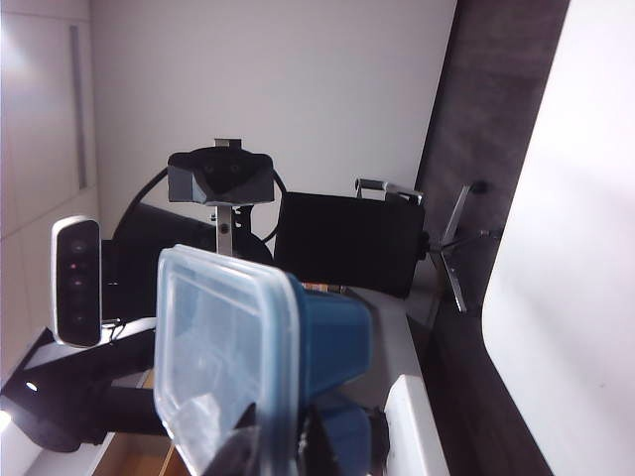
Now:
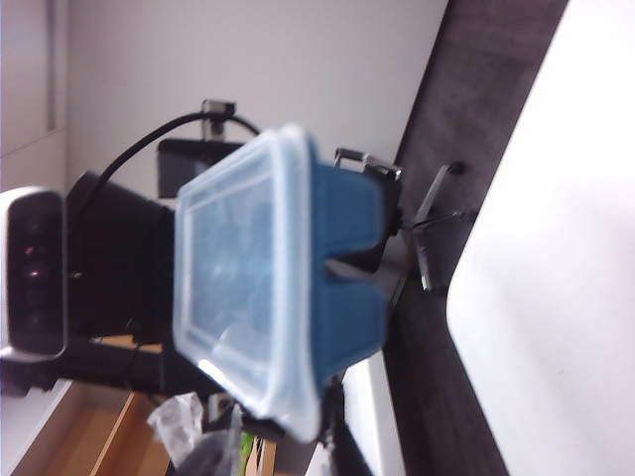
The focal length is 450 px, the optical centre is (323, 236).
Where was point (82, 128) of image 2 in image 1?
[113, 184]
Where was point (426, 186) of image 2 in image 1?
[449, 208]
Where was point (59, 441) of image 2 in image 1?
out of view
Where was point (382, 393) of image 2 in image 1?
[426, 420]
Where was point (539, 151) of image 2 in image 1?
[553, 171]
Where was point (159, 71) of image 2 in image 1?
[180, 124]
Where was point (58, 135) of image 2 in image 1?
[89, 191]
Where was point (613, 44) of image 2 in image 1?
[611, 66]
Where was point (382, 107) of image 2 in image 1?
[397, 135]
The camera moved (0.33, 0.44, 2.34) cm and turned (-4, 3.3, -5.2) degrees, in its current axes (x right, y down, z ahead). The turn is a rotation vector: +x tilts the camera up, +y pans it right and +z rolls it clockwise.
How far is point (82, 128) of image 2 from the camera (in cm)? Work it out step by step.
Same point in image 1: (113, 184)
Lens distortion: small
With the camera's turn undone = (113, 184) rotated by (4, -3.3, 5.2) degrees = (85, 129)
Shift in x = 85 − 82 = 3 px, too small to triangulate
Depth by eye ≈ 337.6 cm
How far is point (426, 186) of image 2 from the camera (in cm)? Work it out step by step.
Same point in image 1: (449, 208)
Lens distortion: small
With the camera's turn undone = (449, 208) rotated by (4, -3.3, 5.2) degrees = (426, 187)
Shift in y = 187 − 186 = 1 px, too small to triangulate
Depth by eye ≈ 287.2 cm
